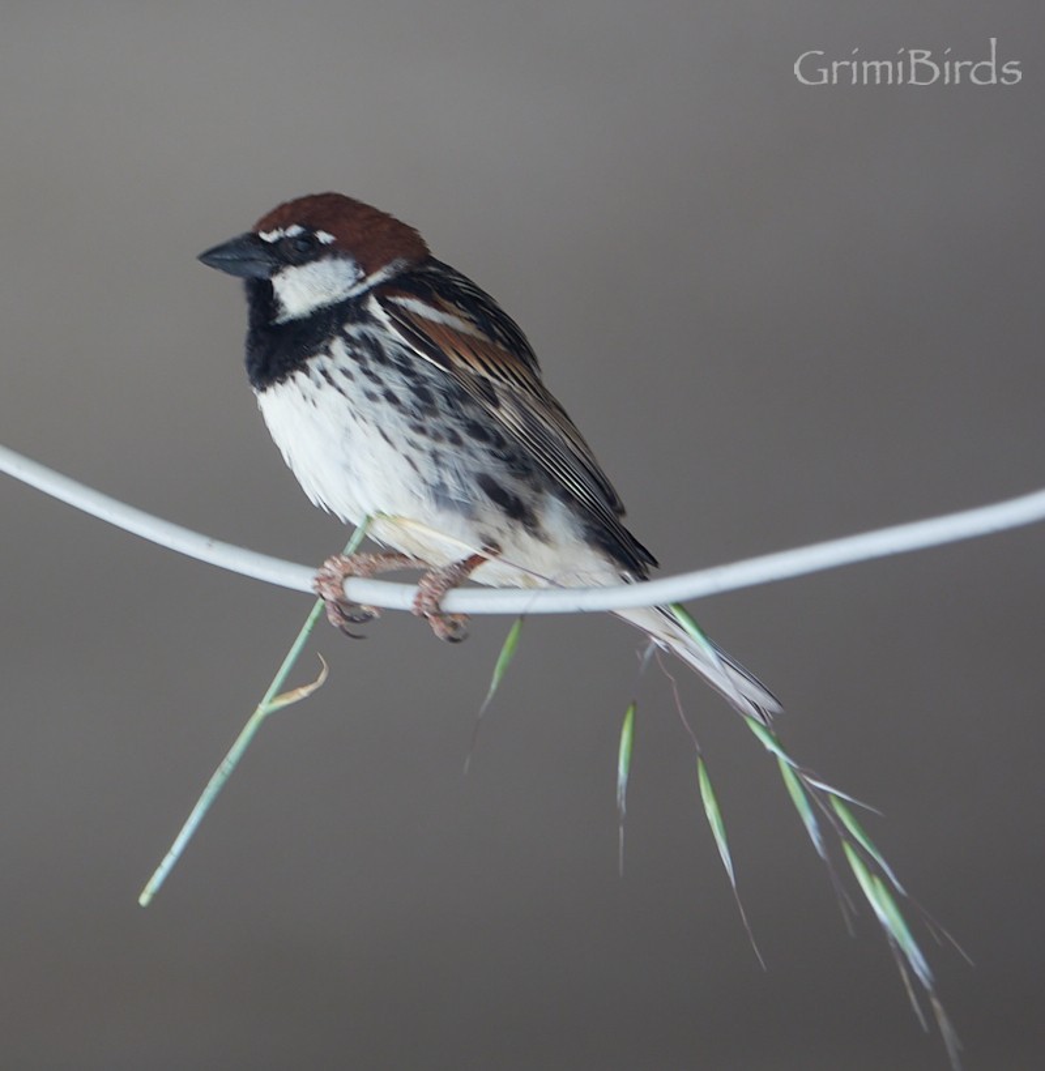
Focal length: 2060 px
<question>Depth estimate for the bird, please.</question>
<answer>386 millimeters.</answer>
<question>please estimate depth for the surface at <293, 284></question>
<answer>375 millimeters.</answer>
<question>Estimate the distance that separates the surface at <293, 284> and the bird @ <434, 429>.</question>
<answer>38 millimeters.</answer>
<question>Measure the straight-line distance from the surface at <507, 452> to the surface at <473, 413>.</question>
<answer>10 millimeters.</answer>
